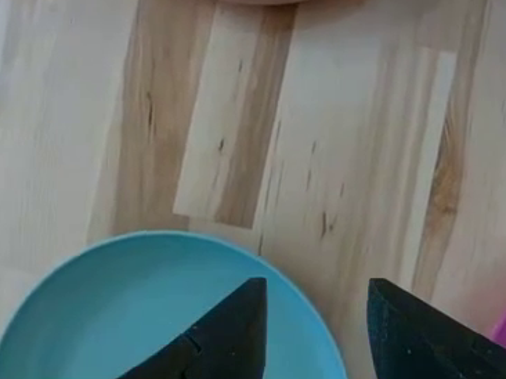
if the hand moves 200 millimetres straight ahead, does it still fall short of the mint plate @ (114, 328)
nope
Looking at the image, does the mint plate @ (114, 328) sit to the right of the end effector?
nope
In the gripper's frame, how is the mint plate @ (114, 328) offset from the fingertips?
left: 101 millimetres, then down: 81 millimetres, then forward: 110 millimetres
